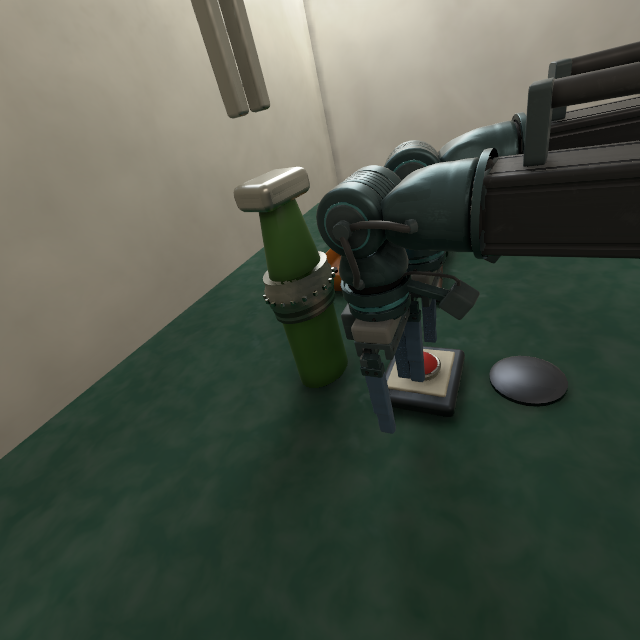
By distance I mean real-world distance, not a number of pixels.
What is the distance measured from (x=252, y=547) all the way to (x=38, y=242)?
3.111 feet

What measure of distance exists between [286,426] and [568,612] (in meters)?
0.36

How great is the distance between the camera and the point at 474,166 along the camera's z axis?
0.24m

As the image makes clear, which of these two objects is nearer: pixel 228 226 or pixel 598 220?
pixel 598 220

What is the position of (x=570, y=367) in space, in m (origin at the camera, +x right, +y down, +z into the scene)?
(0.358, 0.068, 0.507)

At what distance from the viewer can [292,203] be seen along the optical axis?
1.529ft

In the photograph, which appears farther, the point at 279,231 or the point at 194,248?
the point at 194,248

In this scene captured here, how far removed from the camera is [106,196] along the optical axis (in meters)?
1.06

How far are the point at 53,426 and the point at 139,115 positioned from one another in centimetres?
98.2

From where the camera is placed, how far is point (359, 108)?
2.12 meters

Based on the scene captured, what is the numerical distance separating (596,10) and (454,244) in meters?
2.09

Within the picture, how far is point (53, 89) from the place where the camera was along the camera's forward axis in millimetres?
926

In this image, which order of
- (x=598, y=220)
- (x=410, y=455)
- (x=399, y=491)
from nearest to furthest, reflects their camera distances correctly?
1. (x=598, y=220)
2. (x=399, y=491)
3. (x=410, y=455)

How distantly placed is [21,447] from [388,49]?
2.28m

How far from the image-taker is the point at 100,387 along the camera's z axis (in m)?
0.74

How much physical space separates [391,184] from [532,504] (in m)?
0.35

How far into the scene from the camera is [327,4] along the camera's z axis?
1893mm

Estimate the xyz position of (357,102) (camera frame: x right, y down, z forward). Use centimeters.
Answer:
(22.2, -128.9, 210.3)

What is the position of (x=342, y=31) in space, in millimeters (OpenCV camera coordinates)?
(123, -1572, 1934)

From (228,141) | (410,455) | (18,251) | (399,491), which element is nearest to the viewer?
(399,491)

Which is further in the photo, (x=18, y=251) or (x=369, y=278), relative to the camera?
(x=18, y=251)

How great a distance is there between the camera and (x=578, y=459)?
0.40m

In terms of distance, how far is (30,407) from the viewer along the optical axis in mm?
922
